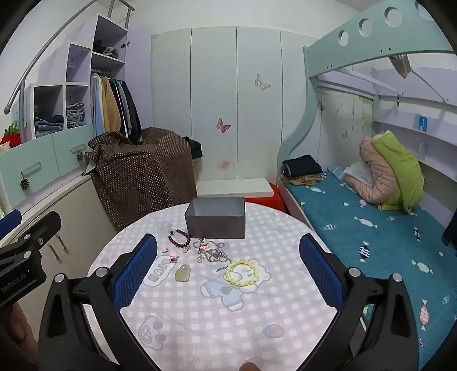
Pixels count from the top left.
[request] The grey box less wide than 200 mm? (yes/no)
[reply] Yes.
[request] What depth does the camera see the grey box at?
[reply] 396 mm.
